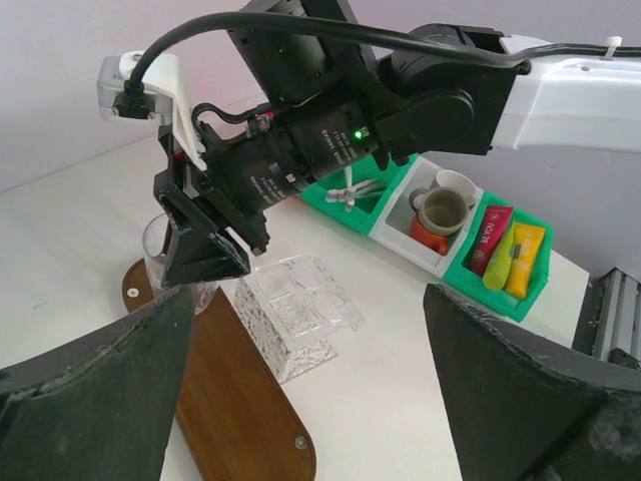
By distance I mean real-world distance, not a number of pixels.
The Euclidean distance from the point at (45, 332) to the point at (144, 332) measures 408 millimeters.
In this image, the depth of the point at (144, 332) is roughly 104 millimeters.
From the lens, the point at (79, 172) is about 592 millimeters away.
